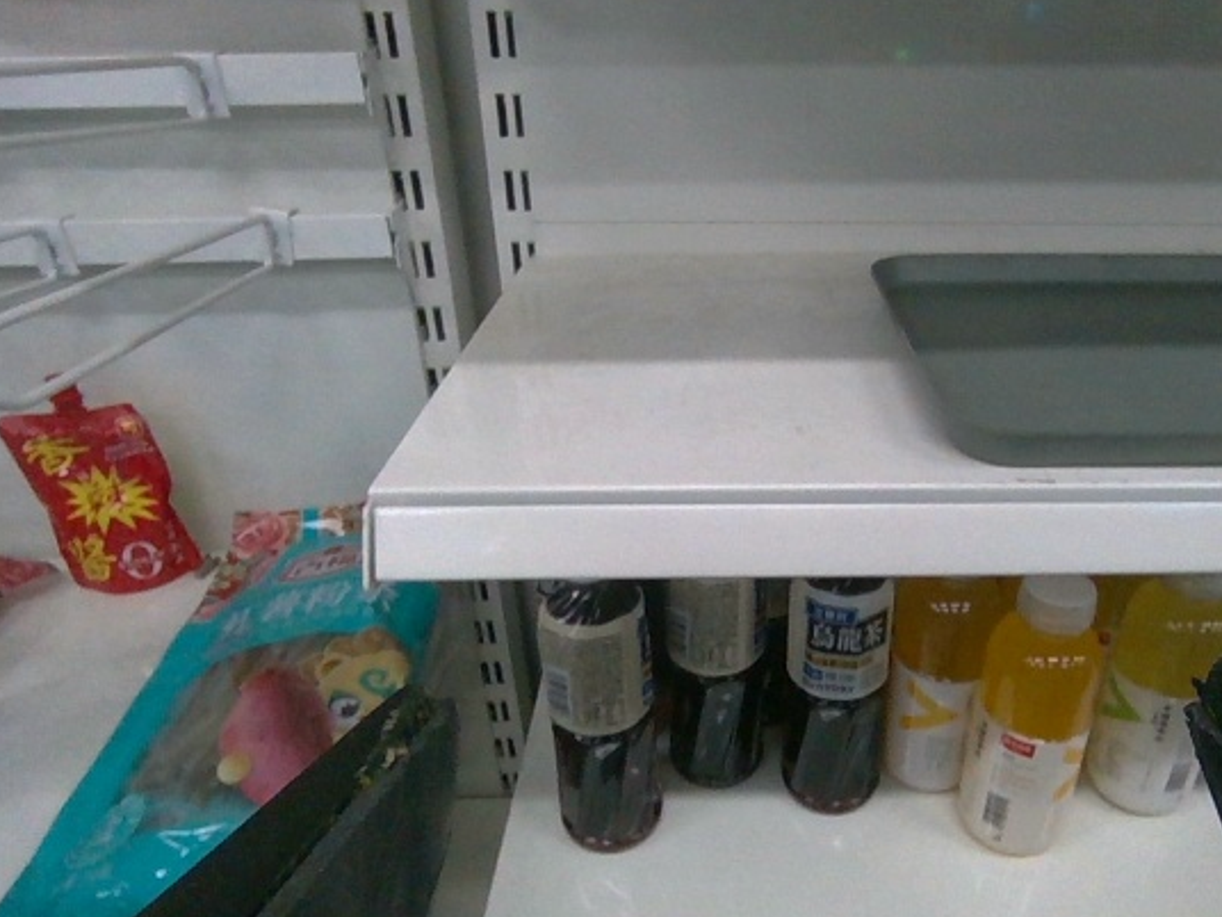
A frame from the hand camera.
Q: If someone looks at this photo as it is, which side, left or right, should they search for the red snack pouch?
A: Left
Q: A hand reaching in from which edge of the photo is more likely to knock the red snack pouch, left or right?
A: Left
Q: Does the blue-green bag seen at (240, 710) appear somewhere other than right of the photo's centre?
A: Yes
